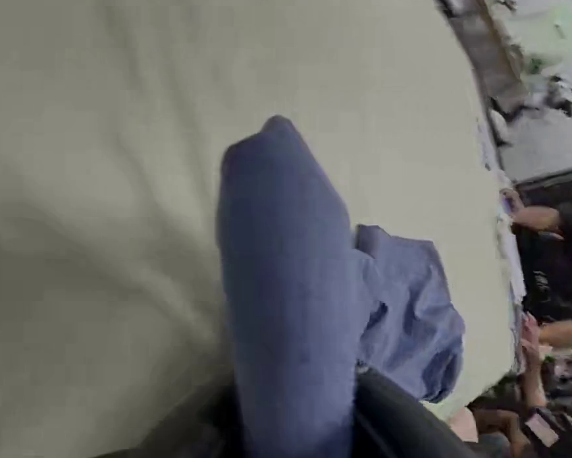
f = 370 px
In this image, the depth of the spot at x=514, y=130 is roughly 155 in.
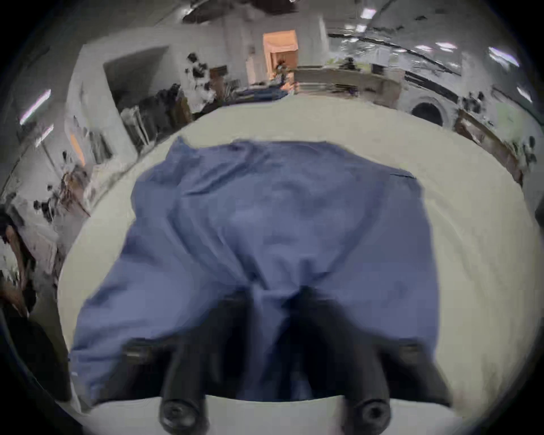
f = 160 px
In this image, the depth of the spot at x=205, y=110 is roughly 100 in.
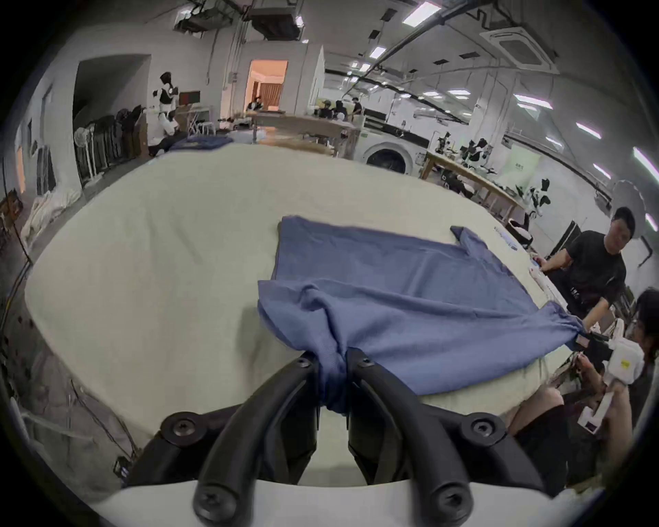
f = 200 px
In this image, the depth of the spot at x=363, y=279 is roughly 12 in.
